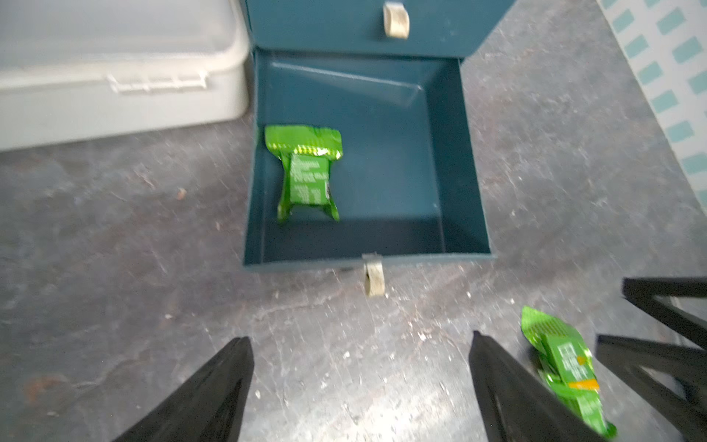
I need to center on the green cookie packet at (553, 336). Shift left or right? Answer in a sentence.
It's right for the green cookie packet at (553, 336).

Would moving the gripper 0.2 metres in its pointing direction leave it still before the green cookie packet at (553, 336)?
no

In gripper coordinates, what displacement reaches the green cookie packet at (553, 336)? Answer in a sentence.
It's 0.192 metres right, 0.120 metres down and 0.102 metres forward in the gripper's frame.

